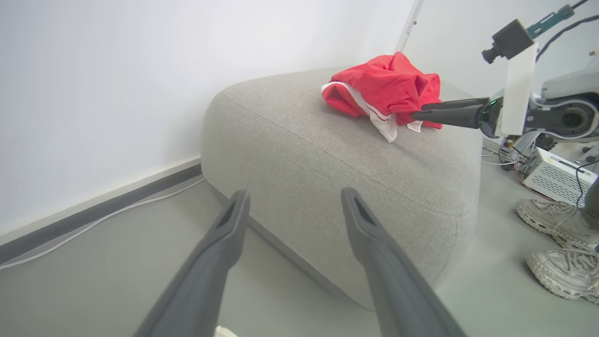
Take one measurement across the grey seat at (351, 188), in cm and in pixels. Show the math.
Physical span ≈ 51.6 cm
Endpoints: (202, 126), (470, 238)
Apparent span = √((470 - 202)² + (238 - 126)²) = 290 px
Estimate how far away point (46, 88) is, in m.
0.350
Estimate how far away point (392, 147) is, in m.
0.368
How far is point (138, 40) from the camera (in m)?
0.414
